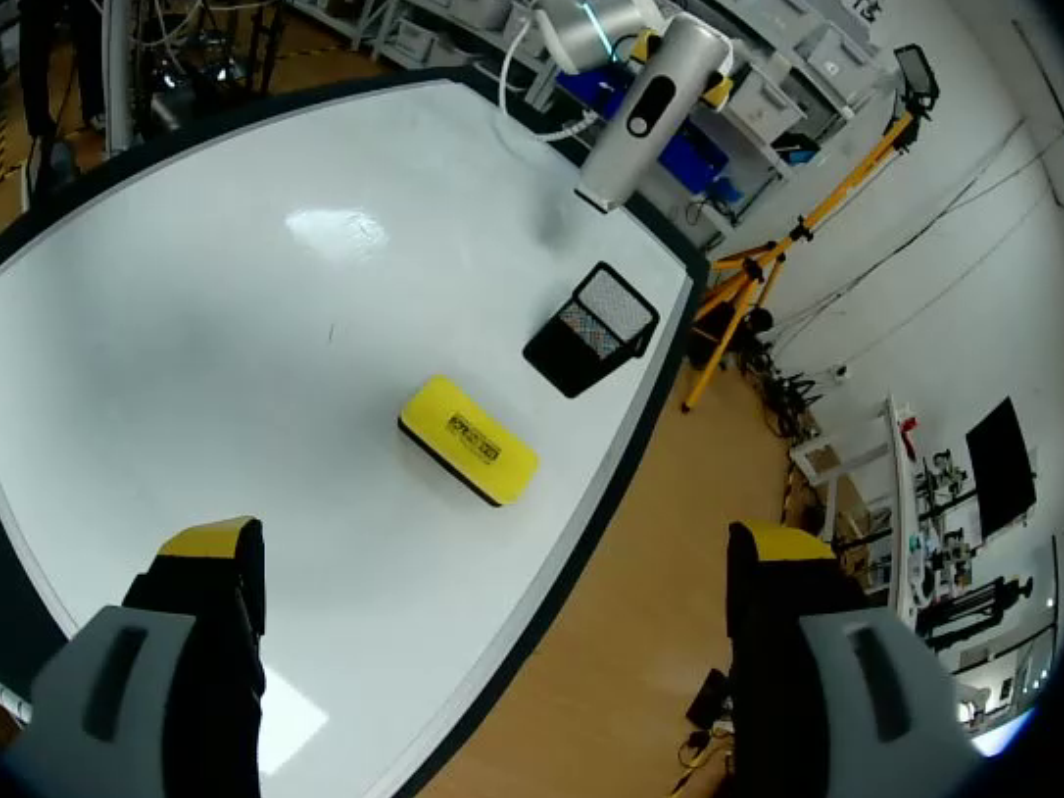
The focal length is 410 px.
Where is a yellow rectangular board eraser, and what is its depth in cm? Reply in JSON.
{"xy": [488, 457], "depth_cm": 30.5}
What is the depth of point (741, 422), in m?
1.863
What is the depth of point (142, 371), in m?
0.233
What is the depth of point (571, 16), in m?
0.427
